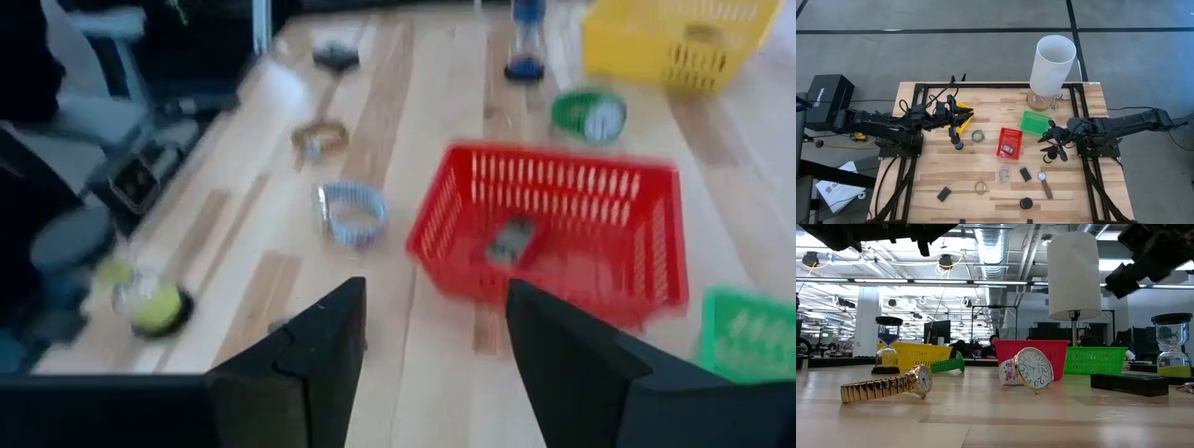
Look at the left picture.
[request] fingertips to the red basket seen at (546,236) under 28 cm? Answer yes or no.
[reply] yes
